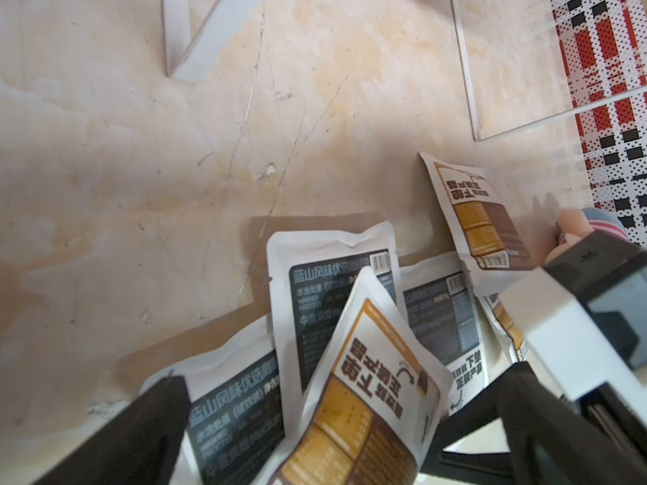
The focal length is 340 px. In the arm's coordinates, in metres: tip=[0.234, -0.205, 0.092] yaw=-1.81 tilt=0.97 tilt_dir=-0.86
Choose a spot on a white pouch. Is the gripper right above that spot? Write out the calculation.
White pouch: at (370, 394)
Going straight down, the gripper lands at: (231, 359)
Error right in the picture ≈ 0.056 m
Error up in the picture ≈ -0.016 m
Picture right, in the arm's axes = (cos(yaw), sin(yaw)) = (cos(-1.81), sin(-1.81)) = (-0.237, -0.972)
Picture up, in the arm's axes = (-sin(yaw), cos(yaw)) = (0.972, -0.237)
Move = error right * picture right + error up * picture up = 0.056 * (-0.237, -0.972) + (-0.016) * (0.972, -0.237) = (-0.029, -0.051) m
Goal = tip + move = (0.234, -0.205) + (-0.029, -0.051) = (0.205, -0.256) m
Length of the move = sqrt((-0.029)^2 + (-0.051)^2) = 0.059 m
Lined up (within 0.02 m)? 0.059 >= 0.02, so no
